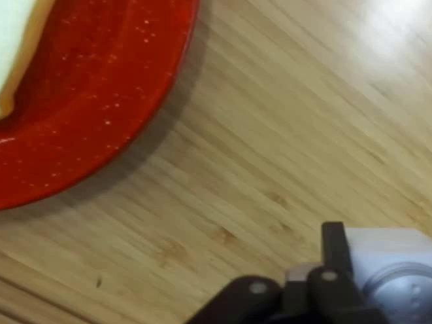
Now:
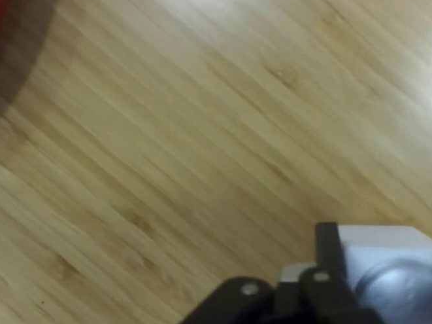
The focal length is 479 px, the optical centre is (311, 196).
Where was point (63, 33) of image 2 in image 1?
[215, 63]
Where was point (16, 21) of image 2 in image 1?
[177, 55]
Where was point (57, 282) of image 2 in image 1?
[221, 245]
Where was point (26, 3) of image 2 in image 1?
[184, 40]
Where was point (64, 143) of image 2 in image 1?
[220, 146]
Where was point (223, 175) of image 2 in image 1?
[338, 162]
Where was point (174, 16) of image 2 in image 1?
[299, 46]
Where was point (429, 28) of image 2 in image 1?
out of view
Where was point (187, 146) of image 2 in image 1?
[311, 143]
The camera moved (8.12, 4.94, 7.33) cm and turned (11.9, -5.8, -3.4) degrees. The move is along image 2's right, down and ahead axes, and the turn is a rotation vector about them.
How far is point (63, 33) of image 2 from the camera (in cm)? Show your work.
Same point in image 1: (215, 63)
Lens distortion: small
With the camera's turn undone = (215, 63) rotated by (-11.9, 5.8, 3.4) degrees = (272, 163)
Disparity in x = 272 − 63 = 209 px
Pixels from centre = 272 − 311 = -39 px
Depth = (focal length × move right − pixels from centre × move ahead) / disparity = (479 × 8.12 − (-39) × 7.33) / 209 = (3889.48 − (-285.87)) / 209 = 4175.35 / 209 = 20.0 cm
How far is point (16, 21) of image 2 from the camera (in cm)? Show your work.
Same point in image 1: (177, 55)
Lens distortion: small
With the camera's turn undone = (177, 55) rotated by (-11.9, 5.8, 3.4) degrees = (237, 154)
Disparity in x = 237 − 16 = 221 px
Pixels from centre = 237 − 311 = -74 px
Depth = (focal length × move right − pixels from centre × move ahead) / disparity = (479 × 8.12 − (-74) × 7.33) / 221 = (3889.48 − (-542.42)) / 221 = 4431.9 / 221 = 20.1 cm
